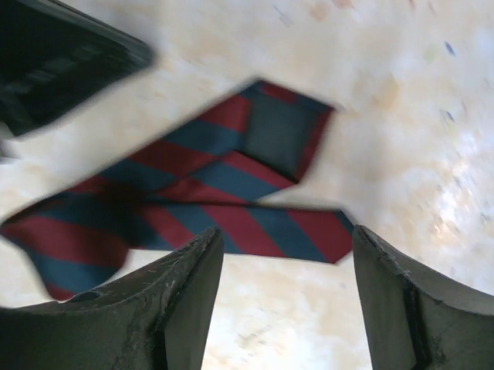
the long narrow necktie @ (186, 186) offset from gripper (L/R): Left 69 millimeters.
remaining stroke from the gripper tips to the long narrow necktie @ (186, 186): 62 millimeters.
